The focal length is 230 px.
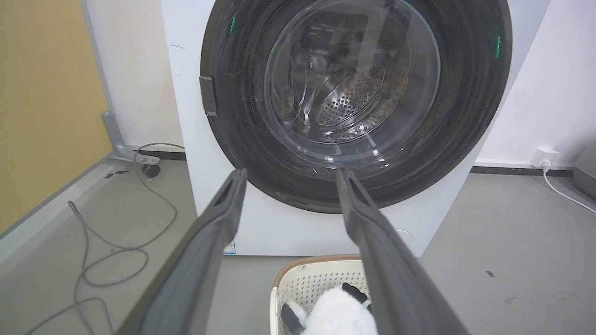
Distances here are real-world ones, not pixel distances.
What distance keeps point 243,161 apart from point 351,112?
24.5 cm

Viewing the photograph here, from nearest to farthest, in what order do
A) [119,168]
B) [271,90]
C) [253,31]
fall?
[253,31], [271,90], [119,168]

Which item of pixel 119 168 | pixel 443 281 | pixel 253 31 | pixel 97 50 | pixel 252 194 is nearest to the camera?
pixel 253 31

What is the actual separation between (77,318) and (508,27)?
3.307 ft

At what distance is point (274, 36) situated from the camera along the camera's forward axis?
1.193ft

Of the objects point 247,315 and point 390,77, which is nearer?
point 390,77

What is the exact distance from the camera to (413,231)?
598 millimetres

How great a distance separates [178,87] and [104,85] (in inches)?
30.64

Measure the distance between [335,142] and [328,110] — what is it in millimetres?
74

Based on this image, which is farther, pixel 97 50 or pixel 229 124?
pixel 97 50

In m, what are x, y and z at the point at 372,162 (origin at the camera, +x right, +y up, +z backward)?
(0.166, 0.001, -0.494)

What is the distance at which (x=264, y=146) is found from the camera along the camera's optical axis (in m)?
0.439

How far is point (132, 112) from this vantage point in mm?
955

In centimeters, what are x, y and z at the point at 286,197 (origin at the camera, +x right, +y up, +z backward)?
(-2.2, -7.5, -48.1)

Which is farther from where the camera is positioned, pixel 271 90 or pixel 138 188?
pixel 138 188

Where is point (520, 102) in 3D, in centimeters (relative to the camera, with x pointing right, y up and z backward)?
(100.7, 27.5, -96.4)

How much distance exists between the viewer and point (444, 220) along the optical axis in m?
0.840

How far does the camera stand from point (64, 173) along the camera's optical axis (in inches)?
29.49

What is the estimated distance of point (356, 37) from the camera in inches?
15.64

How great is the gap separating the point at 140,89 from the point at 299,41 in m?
0.833

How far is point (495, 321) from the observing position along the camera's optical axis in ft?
1.767

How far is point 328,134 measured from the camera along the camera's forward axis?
1.629 feet

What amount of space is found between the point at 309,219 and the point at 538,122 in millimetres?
1260
